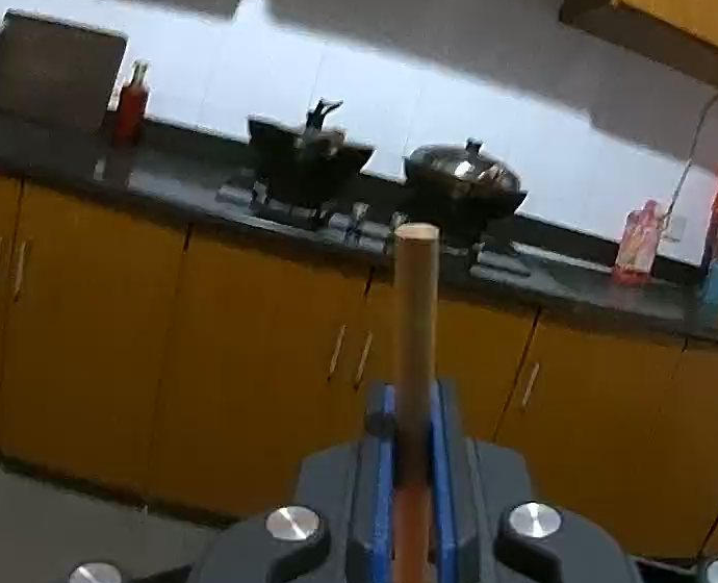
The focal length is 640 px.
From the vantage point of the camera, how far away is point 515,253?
5.391 ft

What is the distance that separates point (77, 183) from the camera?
1.183 metres

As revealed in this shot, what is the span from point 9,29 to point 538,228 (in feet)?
5.517

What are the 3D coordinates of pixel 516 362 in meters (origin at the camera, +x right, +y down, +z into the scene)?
(0.342, 0.159, 1.366)

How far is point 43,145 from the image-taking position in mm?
1340

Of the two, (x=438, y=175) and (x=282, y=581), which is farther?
(x=438, y=175)

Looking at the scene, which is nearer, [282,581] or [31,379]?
[282,581]

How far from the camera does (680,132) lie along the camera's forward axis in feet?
6.003

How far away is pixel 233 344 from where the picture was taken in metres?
1.298

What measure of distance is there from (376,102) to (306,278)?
27.44 inches

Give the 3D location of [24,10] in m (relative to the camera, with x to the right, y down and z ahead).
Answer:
(-1.010, -0.799, 1.574)

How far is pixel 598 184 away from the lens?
6.063 ft

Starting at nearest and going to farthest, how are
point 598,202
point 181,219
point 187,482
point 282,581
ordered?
point 282,581 < point 181,219 < point 187,482 < point 598,202

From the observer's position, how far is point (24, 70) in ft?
5.127

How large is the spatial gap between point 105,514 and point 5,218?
2.301ft

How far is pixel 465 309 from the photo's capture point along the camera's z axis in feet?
4.333

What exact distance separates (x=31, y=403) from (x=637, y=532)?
5.124ft

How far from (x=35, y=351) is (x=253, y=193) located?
618 mm

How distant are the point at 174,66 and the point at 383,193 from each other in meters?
0.696

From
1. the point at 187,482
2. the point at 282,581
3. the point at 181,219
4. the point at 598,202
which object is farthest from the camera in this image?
the point at 598,202

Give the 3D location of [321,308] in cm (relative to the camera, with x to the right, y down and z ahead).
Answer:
(-7.7, 3.5, 129.2)

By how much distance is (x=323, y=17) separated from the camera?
166.4cm

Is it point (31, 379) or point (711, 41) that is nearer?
point (31, 379)
